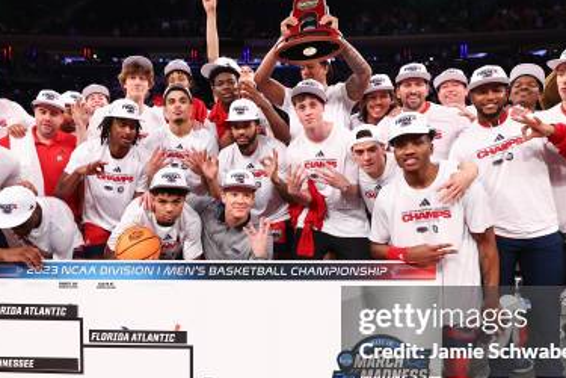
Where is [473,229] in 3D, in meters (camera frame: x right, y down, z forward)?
(1.01, 0.22, 2.96)

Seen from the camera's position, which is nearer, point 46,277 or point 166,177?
point 46,277

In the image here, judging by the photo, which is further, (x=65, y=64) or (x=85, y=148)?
(x=65, y=64)

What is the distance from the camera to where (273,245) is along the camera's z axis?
3781 millimetres

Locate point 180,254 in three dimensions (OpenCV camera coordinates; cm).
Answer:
(-65, 42, 345)

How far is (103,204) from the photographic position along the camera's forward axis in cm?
371

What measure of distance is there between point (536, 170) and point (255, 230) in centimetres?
172

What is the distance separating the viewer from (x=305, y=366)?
2734 mm

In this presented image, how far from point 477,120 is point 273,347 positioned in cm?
200

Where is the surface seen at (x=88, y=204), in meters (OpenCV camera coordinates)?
(-1.34, 0.11, 3.73)

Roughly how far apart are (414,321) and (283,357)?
687 millimetres

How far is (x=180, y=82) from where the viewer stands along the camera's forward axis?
4.13 m

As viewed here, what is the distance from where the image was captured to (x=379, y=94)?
4168mm

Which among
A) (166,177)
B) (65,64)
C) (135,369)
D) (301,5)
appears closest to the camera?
(135,369)

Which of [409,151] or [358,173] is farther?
[358,173]

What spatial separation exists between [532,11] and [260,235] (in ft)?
65.3

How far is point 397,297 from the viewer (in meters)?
2.76

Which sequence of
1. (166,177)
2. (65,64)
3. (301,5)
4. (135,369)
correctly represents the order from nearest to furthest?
(135,369), (166,177), (301,5), (65,64)

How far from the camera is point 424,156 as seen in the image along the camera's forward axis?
9.84ft

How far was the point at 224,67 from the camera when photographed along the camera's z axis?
428 centimetres

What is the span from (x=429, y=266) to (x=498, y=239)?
2.81 ft

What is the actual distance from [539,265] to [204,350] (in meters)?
2.05

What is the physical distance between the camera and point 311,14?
3.87 metres
